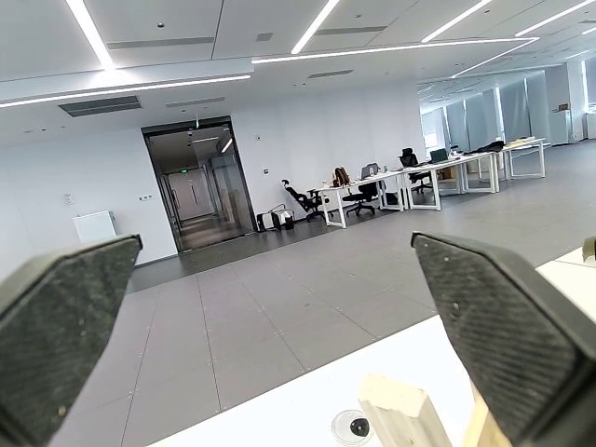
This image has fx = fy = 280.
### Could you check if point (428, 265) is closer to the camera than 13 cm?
Yes

